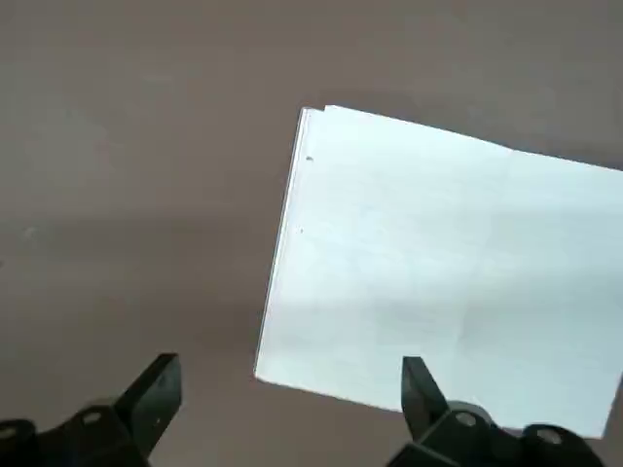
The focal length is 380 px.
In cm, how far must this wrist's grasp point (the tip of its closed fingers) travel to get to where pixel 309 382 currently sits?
15.9

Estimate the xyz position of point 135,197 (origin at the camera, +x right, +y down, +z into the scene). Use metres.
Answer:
(-0.133, -0.031, 0.282)

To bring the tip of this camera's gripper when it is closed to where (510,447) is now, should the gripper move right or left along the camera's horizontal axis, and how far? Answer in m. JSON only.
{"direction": "right", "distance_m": 0.058}

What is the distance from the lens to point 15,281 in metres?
0.30

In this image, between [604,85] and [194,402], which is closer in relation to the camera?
[604,85]

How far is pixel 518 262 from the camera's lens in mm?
278

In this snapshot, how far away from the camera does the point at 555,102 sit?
26.3 cm

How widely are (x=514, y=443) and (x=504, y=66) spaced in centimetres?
25.2

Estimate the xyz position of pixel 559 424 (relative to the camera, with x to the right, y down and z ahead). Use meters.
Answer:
(0.199, 0.150, 0.302)

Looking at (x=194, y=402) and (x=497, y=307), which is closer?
(x=497, y=307)

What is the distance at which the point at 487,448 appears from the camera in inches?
3.43

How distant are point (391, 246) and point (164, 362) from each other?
18.6 centimetres

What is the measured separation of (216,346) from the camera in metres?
0.30

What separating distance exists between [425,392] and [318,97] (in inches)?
8.44

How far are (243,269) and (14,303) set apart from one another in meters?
0.19

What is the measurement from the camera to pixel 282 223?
11.00 inches

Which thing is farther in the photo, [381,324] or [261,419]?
[261,419]

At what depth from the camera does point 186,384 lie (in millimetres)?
307

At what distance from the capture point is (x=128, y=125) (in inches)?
10.76

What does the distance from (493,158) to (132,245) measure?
0.896ft

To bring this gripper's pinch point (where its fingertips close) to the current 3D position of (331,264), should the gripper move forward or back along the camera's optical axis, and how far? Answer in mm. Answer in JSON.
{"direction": "forward", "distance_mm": 125}

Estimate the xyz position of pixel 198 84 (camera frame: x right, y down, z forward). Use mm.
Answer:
(-82, -110, 267)

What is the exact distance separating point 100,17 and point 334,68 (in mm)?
167

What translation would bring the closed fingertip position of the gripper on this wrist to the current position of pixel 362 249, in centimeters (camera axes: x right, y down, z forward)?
(4.5, -4.3, 12.2)

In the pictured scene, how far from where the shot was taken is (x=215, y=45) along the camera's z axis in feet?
0.86
